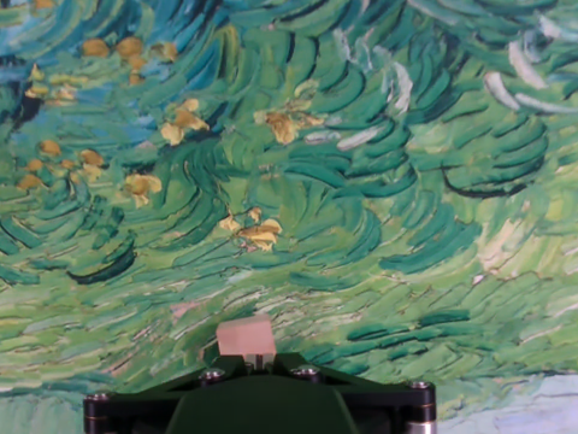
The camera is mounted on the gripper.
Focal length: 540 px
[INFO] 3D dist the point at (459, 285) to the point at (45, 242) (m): 0.254
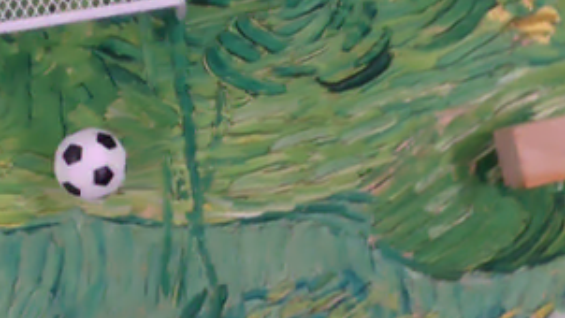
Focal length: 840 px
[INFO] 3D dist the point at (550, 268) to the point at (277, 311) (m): 0.145
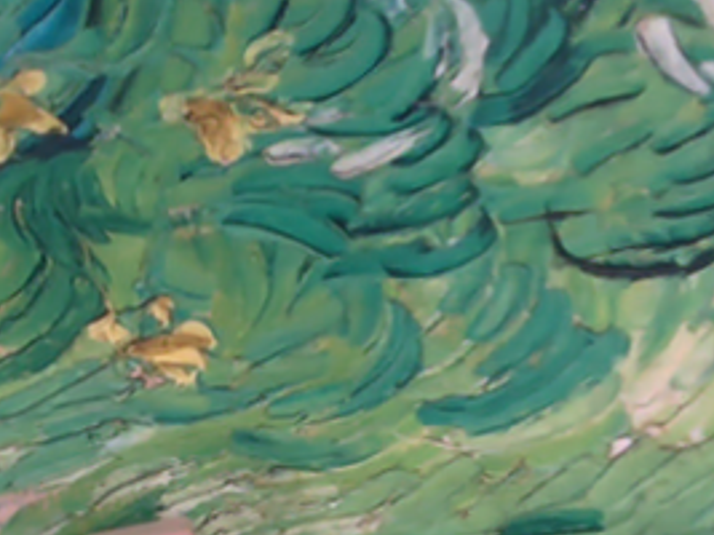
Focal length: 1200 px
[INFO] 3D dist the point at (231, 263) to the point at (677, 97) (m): 0.145
